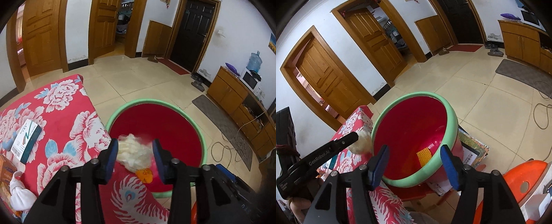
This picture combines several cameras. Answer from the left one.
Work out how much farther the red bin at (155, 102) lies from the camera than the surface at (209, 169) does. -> The red bin at (155, 102) is 9.1 inches farther back.
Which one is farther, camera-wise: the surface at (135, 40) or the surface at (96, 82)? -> The surface at (135, 40) lies farther out.
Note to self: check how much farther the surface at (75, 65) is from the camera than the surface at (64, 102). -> Something like 45.3 inches.
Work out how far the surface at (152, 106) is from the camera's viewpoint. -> The camera is 11.6 inches from the surface at (152, 106).
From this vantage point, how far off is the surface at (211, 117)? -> 45.2 inches from the camera.
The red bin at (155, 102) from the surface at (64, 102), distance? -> About 9.4 inches, straight-line.
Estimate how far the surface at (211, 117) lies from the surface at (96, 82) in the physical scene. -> approx 61.1 inches
